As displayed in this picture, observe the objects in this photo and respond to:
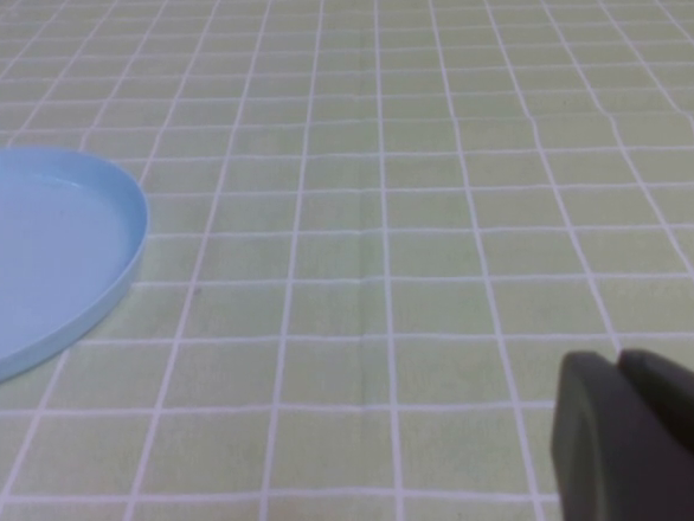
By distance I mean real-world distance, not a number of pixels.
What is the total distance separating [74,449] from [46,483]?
0.055 feet

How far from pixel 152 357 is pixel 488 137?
0.264 meters

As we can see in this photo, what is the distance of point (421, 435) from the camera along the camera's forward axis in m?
0.288

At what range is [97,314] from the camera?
0.340 m

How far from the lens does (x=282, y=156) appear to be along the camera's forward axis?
0.463m

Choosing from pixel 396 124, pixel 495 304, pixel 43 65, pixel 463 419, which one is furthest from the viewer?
pixel 43 65

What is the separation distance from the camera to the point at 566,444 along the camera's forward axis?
0.331 feet

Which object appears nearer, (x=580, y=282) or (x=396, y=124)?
(x=580, y=282)

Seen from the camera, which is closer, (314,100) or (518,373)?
(518,373)

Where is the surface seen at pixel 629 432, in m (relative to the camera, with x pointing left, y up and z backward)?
(-0.035, -0.022, -0.091)

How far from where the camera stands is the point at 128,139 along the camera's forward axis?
19.23 inches

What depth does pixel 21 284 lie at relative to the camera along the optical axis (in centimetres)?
36.7

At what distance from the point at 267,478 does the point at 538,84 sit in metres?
0.374

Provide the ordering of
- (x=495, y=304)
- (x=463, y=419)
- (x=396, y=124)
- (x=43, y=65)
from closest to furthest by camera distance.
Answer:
(x=463, y=419) → (x=495, y=304) → (x=396, y=124) → (x=43, y=65)

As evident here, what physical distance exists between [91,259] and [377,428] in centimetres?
18.5

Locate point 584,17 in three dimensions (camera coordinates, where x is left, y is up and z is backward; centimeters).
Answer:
(-20.4, 20.9, -62.8)

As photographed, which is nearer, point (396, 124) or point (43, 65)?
point (396, 124)

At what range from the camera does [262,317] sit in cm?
34.5

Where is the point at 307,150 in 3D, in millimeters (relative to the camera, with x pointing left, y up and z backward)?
(26, 71, -469)

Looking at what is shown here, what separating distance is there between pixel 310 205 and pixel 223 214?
0.051m

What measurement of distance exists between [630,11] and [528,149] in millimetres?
264

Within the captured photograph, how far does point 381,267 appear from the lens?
1.222 feet

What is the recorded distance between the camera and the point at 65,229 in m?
0.403
